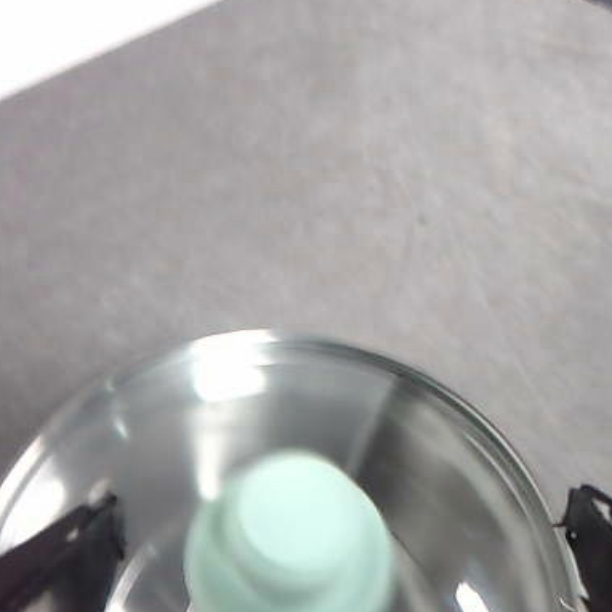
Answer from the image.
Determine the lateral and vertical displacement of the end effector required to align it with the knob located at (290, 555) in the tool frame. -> left by 13 millimetres, then down by 26 millimetres
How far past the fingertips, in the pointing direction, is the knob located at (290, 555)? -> 1 inch
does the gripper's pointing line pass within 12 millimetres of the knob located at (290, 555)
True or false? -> false
